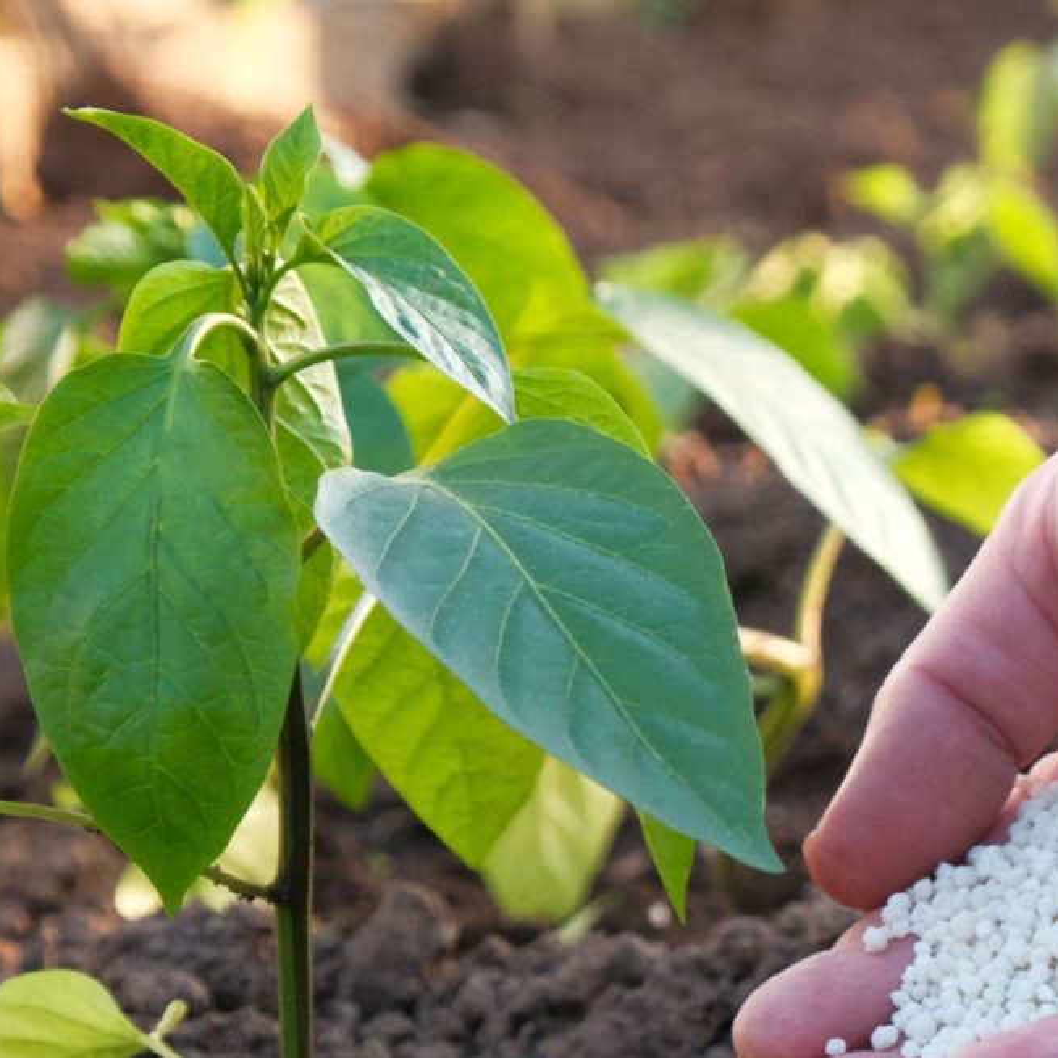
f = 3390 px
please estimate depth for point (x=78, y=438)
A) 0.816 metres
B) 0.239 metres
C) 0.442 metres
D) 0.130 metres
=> C
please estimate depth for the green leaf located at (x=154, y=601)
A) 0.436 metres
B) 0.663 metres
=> A
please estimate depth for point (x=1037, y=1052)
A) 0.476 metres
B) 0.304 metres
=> A
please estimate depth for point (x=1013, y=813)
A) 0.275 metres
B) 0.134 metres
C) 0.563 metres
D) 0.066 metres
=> C
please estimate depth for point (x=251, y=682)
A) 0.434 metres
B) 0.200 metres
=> A
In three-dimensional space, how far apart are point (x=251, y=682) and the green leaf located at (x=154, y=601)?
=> 0.017 metres
